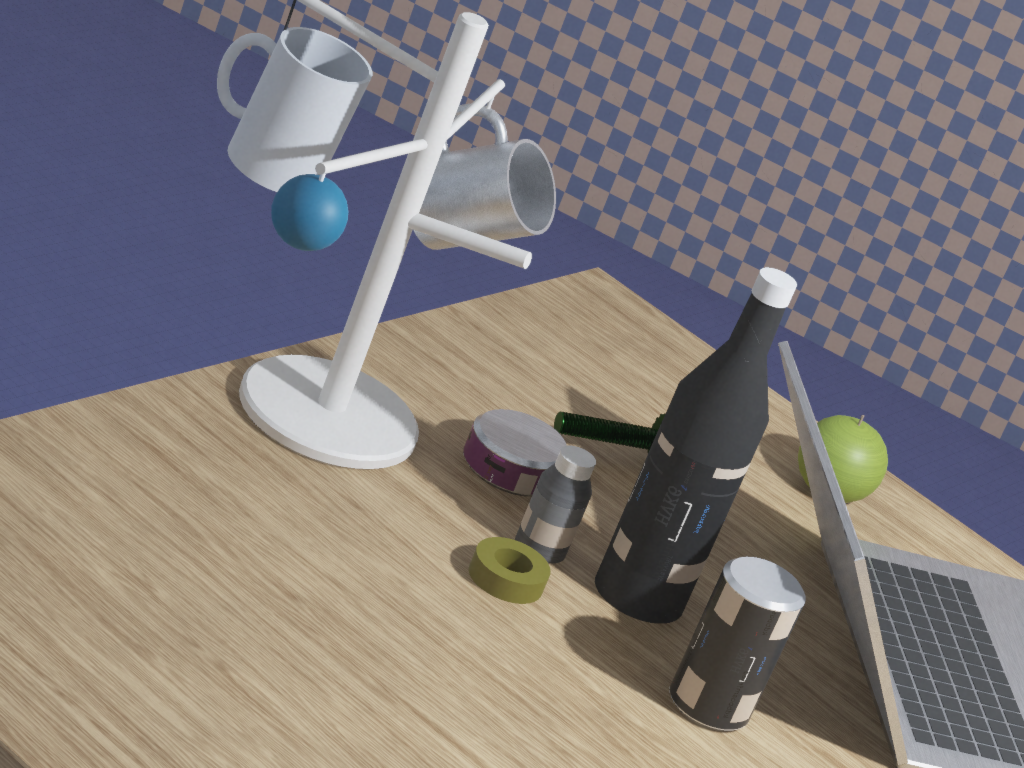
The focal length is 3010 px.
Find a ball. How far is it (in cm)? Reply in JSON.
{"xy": [309, 212], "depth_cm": 219.0}
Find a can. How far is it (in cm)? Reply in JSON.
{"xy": [511, 450], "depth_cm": 247.1}
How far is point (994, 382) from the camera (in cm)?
513.4
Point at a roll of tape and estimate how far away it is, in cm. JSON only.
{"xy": [509, 570], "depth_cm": 234.0}
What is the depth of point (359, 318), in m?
2.43
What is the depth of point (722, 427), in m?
2.30
